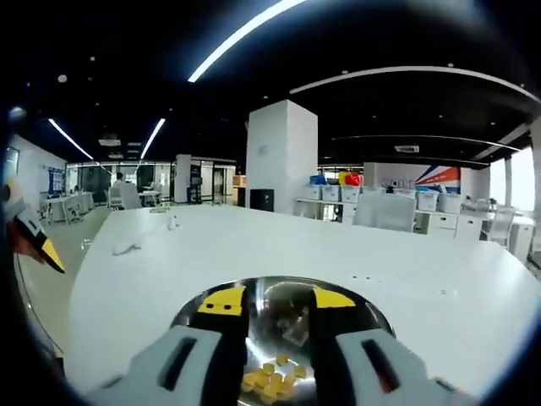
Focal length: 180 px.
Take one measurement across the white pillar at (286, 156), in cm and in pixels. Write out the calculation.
Actual size ≈ 142.7 cm
Opposite edges: (246, 155), (317, 158)
Size in the image = √((317 - 246)² + (158 - 155)²) = 71 px
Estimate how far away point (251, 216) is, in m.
1.175
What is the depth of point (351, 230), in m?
0.842
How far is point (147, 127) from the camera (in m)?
3.577
